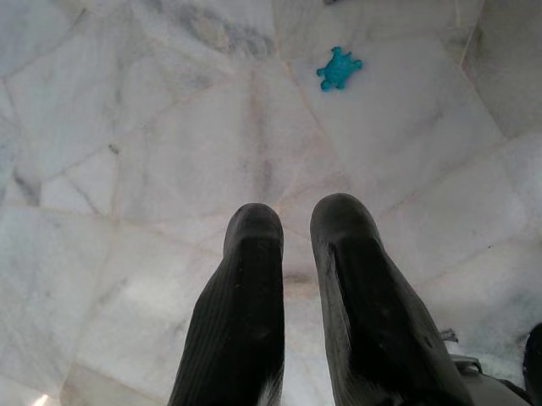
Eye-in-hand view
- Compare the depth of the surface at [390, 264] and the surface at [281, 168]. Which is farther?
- the surface at [281, 168]
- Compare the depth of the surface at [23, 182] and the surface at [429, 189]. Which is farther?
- the surface at [23, 182]
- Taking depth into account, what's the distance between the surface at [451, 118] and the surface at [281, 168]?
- 34.0 centimetres
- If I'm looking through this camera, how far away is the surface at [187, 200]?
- 73.9 centimetres
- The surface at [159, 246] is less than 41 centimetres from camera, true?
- no
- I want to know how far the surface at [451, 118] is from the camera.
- 65.5 centimetres
